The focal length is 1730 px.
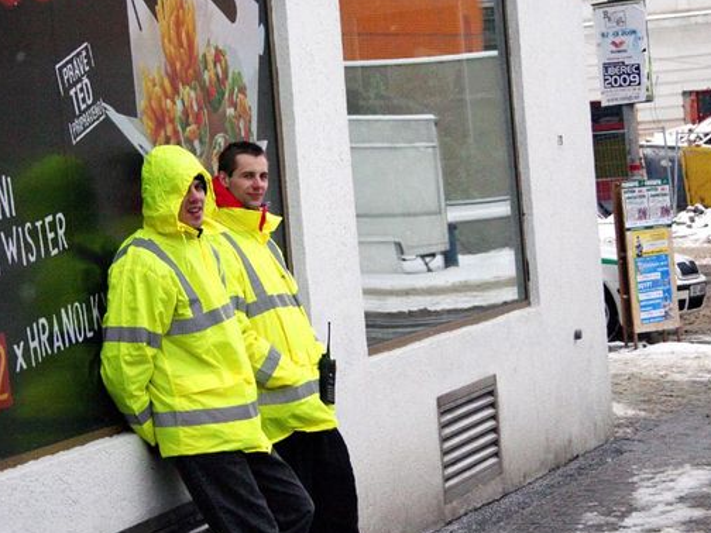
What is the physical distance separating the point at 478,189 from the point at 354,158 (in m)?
1.67

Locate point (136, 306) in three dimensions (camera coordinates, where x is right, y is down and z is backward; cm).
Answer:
(-77, 14, -610)

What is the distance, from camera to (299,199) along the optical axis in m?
7.70

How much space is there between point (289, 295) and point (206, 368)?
82 cm

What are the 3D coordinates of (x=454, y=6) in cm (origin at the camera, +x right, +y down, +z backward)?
(57, -148, -984)

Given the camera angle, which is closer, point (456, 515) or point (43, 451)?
point (43, 451)

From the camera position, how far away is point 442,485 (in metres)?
8.88

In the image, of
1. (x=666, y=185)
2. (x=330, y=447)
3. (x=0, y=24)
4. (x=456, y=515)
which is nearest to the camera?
(x=0, y=24)

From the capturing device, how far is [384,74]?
29.2ft

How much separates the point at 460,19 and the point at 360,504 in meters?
3.23

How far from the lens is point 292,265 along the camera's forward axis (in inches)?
303

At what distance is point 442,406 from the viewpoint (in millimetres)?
8918

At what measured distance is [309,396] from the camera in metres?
6.90

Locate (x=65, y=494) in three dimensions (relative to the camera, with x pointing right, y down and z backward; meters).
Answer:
(-0.97, 0.77, -5.83)

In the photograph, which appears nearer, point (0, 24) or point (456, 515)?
point (0, 24)

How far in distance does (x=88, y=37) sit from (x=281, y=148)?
1.60 metres

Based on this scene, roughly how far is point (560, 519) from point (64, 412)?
3.67 meters

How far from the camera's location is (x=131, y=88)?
6625 millimetres

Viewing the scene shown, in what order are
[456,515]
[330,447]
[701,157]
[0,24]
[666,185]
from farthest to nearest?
[701,157] > [666,185] > [456,515] > [330,447] > [0,24]

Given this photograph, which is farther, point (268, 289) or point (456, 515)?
point (456, 515)

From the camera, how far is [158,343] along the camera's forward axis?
6.11 metres

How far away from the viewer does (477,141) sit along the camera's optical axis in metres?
10.1

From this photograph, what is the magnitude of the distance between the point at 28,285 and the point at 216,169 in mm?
1559
